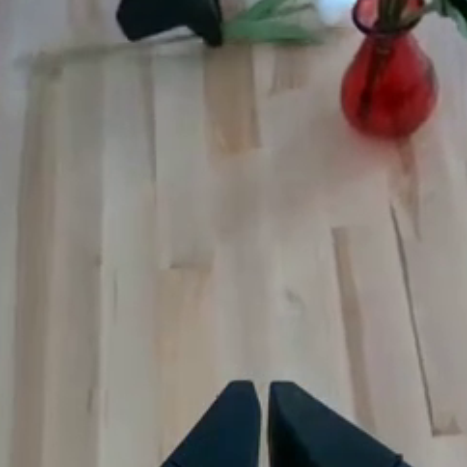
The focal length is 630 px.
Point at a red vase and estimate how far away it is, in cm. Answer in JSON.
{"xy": [392, 78], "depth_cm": 42.0}
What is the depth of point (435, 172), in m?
0.443
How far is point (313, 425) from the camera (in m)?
0.086
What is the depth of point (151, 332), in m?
0.456
